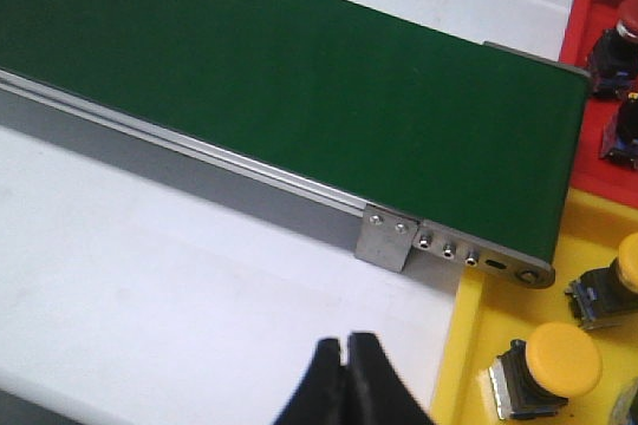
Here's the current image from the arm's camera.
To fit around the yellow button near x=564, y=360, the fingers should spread 3.7 cm.
